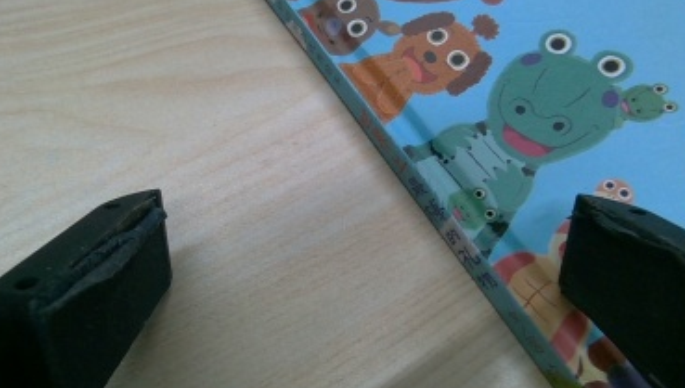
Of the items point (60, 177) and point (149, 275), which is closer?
point (149, 275)

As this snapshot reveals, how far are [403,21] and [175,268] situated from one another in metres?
0.10

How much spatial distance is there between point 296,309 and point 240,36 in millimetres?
93

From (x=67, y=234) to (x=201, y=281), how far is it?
0.123 feet

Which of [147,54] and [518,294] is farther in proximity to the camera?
[147,54]

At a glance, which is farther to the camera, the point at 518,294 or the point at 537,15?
the point at 537,15

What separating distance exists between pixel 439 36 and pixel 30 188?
0.399 feet

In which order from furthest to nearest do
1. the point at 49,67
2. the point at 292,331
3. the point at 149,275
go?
the point at 49,67, the point at 292,331, the point at 149,275

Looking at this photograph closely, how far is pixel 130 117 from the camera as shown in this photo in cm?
11.4

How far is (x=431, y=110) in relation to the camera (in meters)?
0.12

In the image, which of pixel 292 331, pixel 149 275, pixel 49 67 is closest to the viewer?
pixel 149 275

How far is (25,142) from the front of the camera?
105 mm

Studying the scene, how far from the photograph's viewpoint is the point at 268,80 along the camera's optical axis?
0.422 feet

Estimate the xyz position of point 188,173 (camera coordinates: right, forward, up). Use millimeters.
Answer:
(-43, 109, 6)

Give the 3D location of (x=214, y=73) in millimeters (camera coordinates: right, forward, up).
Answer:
(-41, 126, 39)

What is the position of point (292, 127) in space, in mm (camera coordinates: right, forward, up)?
(-15, 122, 20)

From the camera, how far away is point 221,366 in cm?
9.0

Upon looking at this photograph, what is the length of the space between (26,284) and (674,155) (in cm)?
14.2

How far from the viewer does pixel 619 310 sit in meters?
0.08

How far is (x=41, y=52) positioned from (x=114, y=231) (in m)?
0.09

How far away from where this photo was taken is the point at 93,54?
0.12 meters

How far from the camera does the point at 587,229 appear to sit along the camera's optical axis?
0.268 feet

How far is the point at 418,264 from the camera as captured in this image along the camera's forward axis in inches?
4.30
